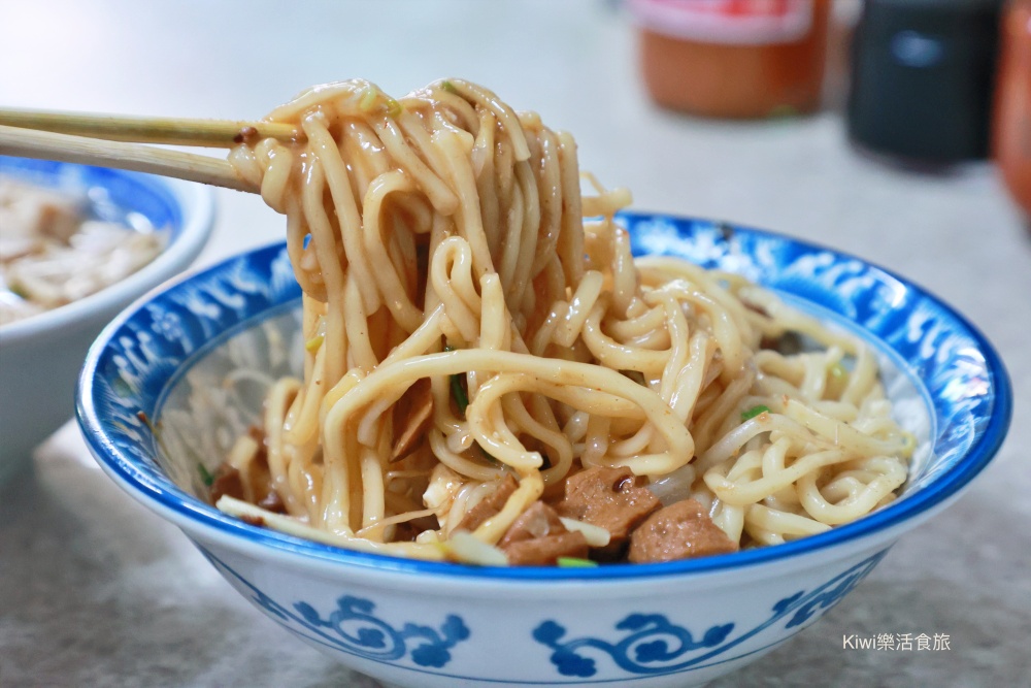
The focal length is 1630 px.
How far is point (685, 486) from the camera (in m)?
0.348
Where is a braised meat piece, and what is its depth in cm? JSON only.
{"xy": [678, 534], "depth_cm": 30.8}
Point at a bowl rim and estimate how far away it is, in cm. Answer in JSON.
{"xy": [625, 571], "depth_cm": 27.5}
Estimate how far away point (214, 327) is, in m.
0.389
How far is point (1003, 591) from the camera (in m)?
0.384
